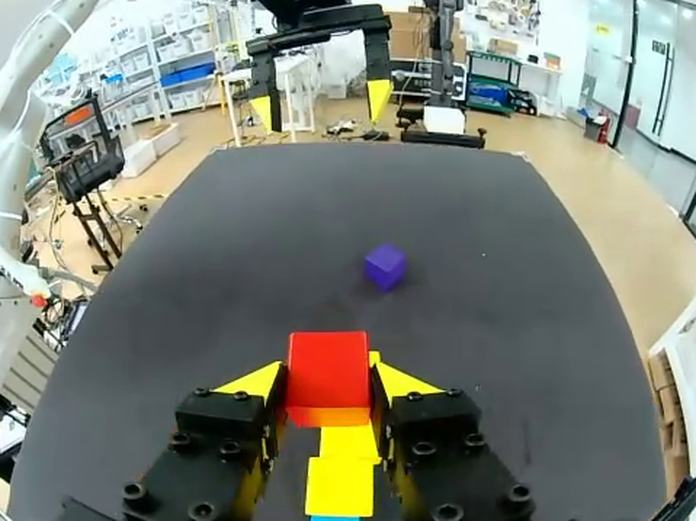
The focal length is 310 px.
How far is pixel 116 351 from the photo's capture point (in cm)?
25.2

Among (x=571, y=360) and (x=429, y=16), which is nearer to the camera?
(x=571, y=360)

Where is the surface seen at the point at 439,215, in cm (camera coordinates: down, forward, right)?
(-6.0, 39.9, 12.3)

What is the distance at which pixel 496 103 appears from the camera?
3.19 meters

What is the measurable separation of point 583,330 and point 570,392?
8.0cm

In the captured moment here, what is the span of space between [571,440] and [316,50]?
3804 millimetres

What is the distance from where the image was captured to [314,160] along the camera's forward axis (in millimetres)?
526

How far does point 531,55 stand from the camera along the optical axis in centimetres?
296.4

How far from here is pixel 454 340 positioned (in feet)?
0.87

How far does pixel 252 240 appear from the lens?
1.231 ft

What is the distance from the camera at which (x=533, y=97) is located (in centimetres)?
317.2

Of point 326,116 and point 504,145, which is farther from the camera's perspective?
point 326,116

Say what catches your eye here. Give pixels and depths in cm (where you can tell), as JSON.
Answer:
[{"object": "yellow cubes", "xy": [342, 475], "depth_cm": 11.6}, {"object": "red cube", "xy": [327, 369]}]

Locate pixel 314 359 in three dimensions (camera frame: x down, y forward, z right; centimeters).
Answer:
(3.5, 10.6, -1.2)

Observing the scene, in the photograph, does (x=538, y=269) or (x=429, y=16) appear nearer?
(x=538, y=269)

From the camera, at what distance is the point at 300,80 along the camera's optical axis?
2456 mm

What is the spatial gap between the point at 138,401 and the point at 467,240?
403 mm

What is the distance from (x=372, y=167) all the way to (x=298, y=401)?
1.499 ft
